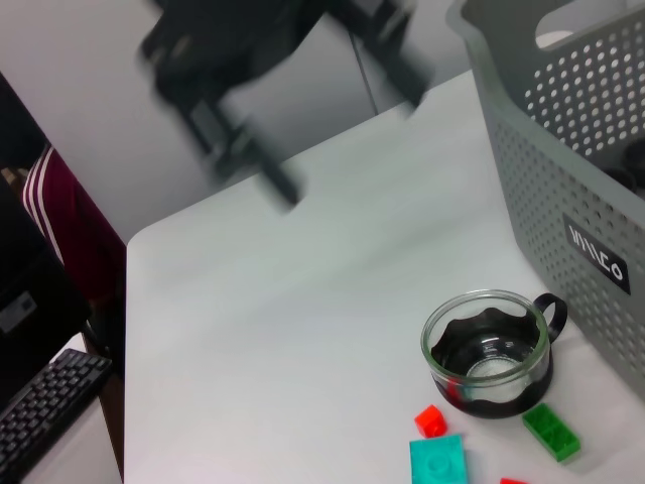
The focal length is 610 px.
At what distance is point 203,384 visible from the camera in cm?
49.4

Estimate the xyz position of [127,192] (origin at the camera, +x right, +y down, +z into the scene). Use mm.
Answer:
(-262, -68, 797)

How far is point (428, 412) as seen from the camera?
1.254 ft

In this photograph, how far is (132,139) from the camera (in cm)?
76.0

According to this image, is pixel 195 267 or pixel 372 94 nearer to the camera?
pixel 195 267

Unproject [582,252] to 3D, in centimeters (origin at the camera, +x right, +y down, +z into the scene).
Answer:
(13.6, 0.4, 33.2)

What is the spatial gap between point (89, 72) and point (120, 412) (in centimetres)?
42.9

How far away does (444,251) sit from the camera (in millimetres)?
511

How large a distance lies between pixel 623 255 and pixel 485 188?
0.275 m

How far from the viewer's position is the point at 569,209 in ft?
1.058

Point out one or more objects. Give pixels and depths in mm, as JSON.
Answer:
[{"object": "dark keyboard", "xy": [45, 413], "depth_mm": 814}]

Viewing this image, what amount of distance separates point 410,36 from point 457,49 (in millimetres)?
66

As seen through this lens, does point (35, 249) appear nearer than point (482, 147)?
No

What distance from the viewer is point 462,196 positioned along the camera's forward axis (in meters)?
0.559

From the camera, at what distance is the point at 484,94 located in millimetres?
371

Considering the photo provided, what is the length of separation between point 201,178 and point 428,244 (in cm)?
38.8

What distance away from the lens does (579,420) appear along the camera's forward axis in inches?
14.03

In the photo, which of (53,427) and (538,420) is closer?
(538,420)
